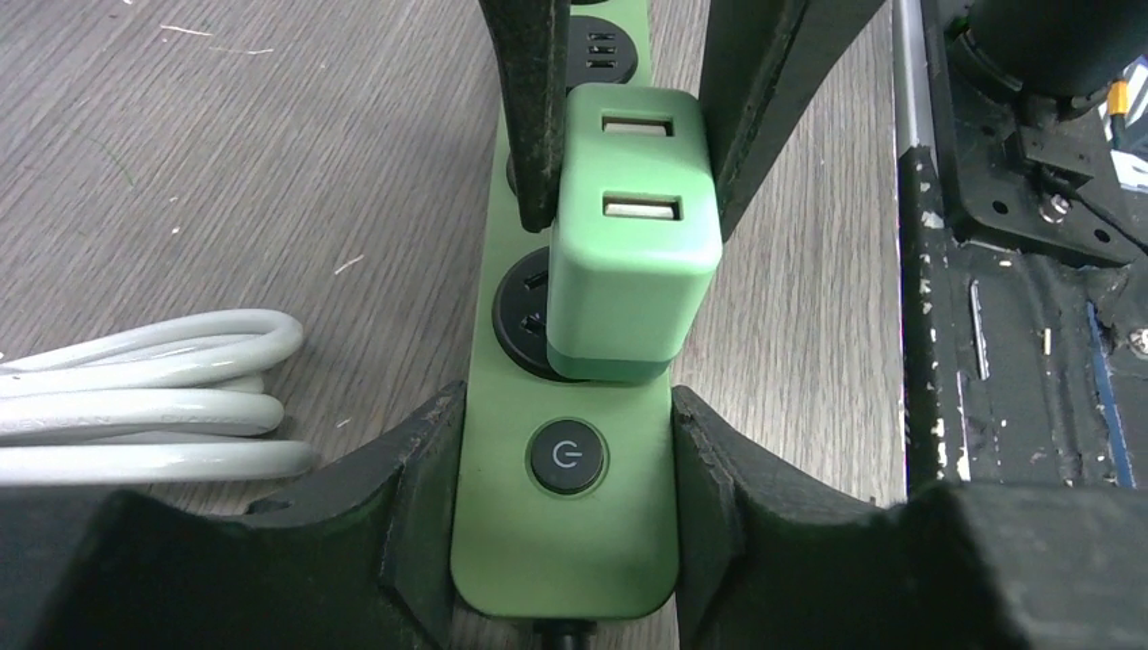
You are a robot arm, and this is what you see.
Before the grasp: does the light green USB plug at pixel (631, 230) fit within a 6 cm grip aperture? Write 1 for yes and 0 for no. 1
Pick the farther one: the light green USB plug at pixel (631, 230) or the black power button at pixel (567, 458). black power button
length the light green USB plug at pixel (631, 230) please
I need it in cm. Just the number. 5.8
